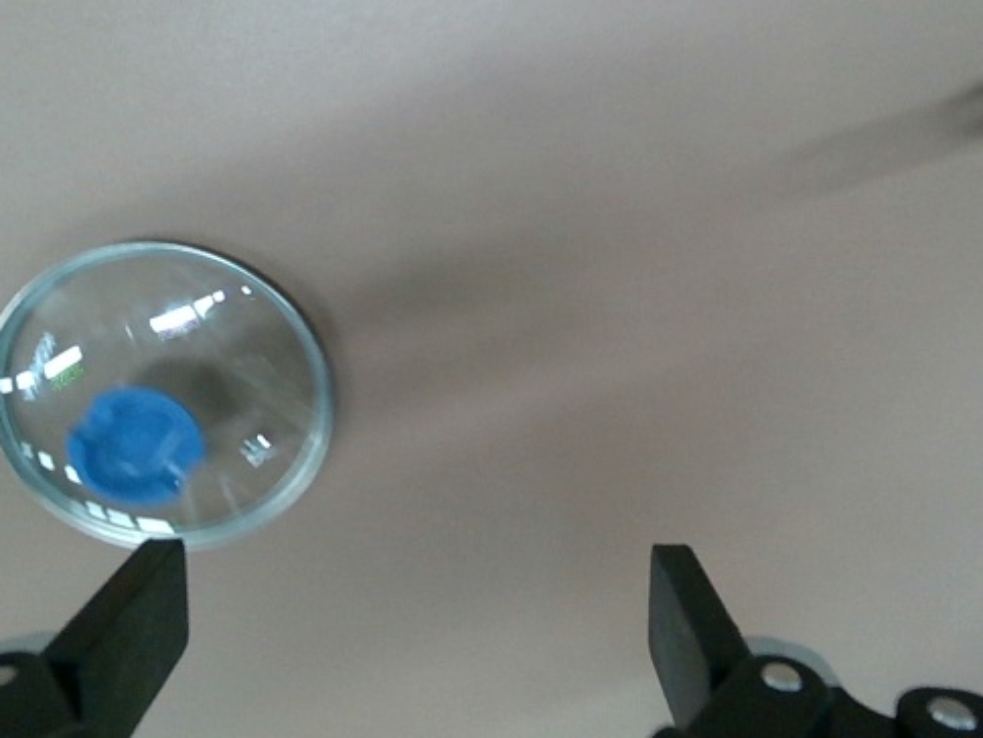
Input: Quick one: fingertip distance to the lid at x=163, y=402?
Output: 0.255 m.
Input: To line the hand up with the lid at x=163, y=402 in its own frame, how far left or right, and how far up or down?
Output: 0.139 m left, 0.025 m down.
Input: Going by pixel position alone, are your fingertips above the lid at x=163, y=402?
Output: No.
